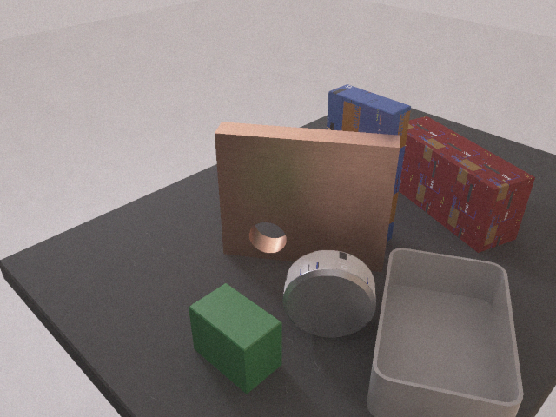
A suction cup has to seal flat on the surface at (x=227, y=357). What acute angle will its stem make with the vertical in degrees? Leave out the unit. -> 90
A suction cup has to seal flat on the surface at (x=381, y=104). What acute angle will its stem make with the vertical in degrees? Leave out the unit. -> 1
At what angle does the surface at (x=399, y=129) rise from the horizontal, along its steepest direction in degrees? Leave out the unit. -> 90
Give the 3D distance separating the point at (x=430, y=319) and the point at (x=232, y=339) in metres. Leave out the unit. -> 0.209
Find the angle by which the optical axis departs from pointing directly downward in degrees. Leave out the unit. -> 56
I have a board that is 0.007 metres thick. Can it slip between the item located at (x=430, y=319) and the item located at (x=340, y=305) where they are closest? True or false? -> false
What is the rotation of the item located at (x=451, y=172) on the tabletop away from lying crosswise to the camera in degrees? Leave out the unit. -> 64
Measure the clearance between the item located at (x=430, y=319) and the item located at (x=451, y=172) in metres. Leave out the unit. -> 0.079
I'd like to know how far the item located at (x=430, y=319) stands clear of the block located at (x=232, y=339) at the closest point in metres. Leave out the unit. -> 0.079
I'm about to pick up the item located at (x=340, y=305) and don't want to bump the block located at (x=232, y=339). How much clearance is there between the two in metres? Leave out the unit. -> 0.028
